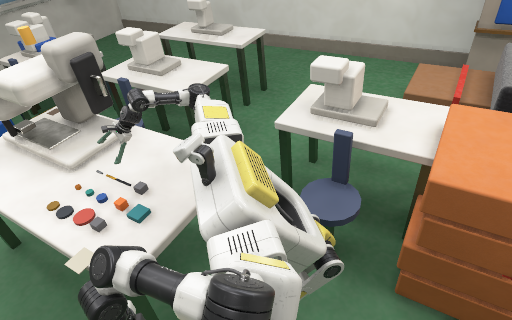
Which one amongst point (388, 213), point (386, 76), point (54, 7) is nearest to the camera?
point (388, 213)

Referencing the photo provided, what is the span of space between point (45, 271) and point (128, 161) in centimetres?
111.2

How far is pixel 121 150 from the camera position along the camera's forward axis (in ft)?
5.22

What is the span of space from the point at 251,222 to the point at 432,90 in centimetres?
264.8

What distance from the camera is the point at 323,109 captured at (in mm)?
2178

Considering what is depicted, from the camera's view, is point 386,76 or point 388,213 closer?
point 388,213

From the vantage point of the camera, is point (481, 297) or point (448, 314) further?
point (448, 314)

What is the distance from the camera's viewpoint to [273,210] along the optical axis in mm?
1038

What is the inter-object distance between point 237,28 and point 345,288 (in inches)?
118.48

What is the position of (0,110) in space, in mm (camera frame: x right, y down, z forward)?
(-1480, -287, 1944)

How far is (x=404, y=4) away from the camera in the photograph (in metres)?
4.09

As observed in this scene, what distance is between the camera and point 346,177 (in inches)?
80.06

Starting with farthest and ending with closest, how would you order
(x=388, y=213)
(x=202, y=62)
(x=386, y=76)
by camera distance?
(x=386, y=76), (x=202, y=62), (x=388, y=213)

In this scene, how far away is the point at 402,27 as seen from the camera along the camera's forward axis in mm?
4248

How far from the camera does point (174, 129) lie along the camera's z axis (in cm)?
363.9

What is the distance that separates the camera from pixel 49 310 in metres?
2.09

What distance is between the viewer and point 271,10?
503.9 cm

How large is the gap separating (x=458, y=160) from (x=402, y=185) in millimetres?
1163

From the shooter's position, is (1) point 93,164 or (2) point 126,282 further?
(1) point 93,164

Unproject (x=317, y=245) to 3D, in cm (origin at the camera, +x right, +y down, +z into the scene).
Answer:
(20.8, 28.9, 113.4)

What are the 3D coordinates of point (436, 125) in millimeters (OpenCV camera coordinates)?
(1085, -207, 2018)

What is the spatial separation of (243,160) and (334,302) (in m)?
1.33

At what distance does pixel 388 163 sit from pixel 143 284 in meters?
2.66
